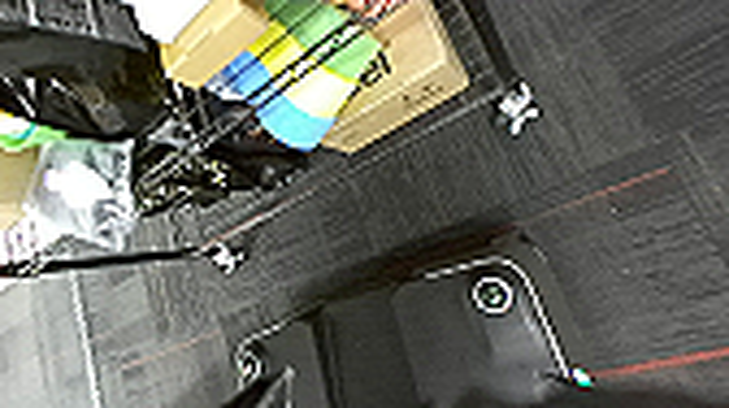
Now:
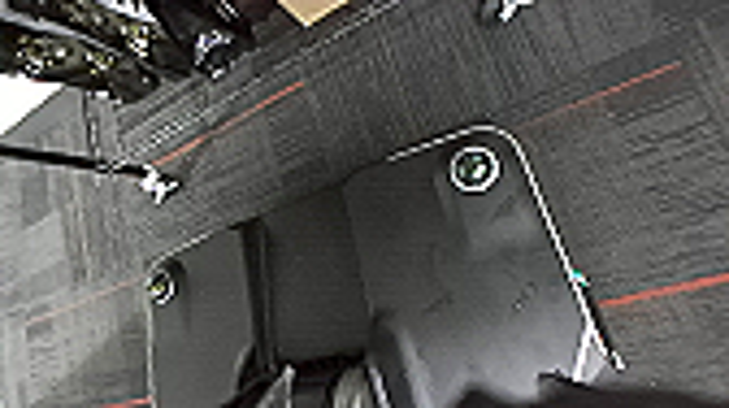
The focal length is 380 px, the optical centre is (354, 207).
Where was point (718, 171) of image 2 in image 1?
[708, 262]
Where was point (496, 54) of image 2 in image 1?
[511, 153]
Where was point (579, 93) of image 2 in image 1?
[583, 190]
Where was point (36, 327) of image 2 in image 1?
[131, 371]
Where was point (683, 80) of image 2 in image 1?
[673, 183]
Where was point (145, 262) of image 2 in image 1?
[219, 320]
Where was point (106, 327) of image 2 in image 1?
[191, 374]
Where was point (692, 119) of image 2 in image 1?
[682, 217]
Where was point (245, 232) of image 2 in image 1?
[314, 326]
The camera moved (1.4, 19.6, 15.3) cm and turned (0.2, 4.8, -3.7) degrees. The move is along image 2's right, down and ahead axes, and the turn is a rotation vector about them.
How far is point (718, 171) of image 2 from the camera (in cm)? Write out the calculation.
Same point in image 1: (708, 262)
Lens distortion: small
Without the rotation = (708, 262) rotated by (-0.2, -4.8, 3.7) degrees = (649, 280)
Shift in y = 280 - 171 = 109 px
Pixels from centre = 280 - 207 = 73 px
Depth = (focal length × move down - pixels from centre × move ahead) / shift = (380 × 19.6 - 73 × 15.3) / 109 = (7448 - 1116.9) / 109 = 6331.1 / 109 = 58.1 cm
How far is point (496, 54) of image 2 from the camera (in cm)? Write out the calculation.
Same point in image 1: (511, 153)
Lens distortion: small
Without the rotation = (511, 153) rotated by (-0.2, -4.8, 3.7) degrees = (478, 165)
Shift in y = 165 - 54 = 111 px
Pixels from centre = 165 - 207 = -42 px
Depth = (focal length × move down - pixels from centre × move ahead) / shift = (380 × 19.6 - (-42) × 15.3) / 111 = (7448 - (-642.6)) / 111 = 8090.6 / 111 = 72.9 cm
